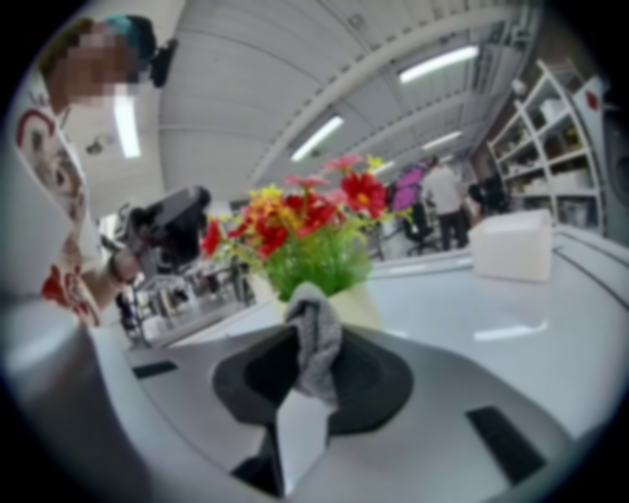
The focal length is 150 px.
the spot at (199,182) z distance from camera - 2.55 m
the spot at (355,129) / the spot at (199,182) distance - 3.59 m
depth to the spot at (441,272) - 0.24 m
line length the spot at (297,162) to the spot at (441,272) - 3.97 m
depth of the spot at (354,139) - 3.03 m
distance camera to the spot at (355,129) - 2.65 m
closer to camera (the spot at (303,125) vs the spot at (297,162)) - The spot at (303,125)
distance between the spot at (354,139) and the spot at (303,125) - 1.69 m
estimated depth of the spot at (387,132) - 2.75 m
